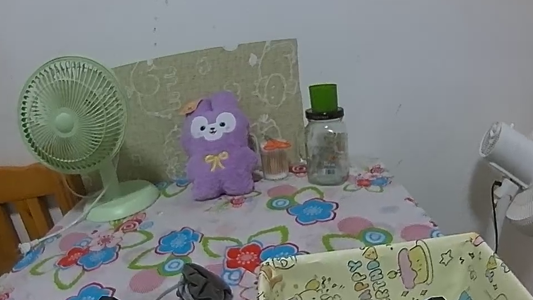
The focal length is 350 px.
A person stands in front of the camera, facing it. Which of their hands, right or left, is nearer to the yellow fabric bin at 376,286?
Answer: left
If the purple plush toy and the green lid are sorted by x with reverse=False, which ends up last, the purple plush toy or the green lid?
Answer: the green lid
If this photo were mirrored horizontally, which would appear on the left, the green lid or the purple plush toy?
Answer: the green lid
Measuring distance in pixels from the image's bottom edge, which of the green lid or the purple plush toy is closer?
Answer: the purple plush toy
